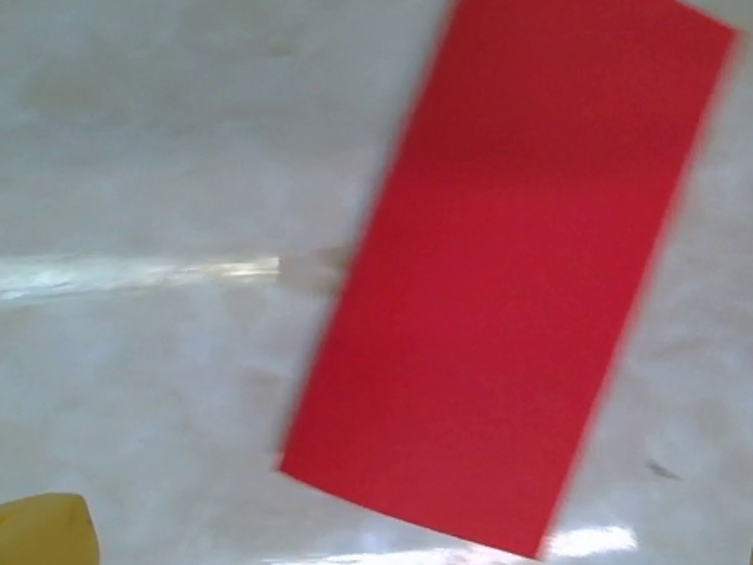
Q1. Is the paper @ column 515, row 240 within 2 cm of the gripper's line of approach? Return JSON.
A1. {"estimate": false}

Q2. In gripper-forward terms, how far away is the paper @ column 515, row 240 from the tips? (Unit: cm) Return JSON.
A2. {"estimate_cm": 14.5}

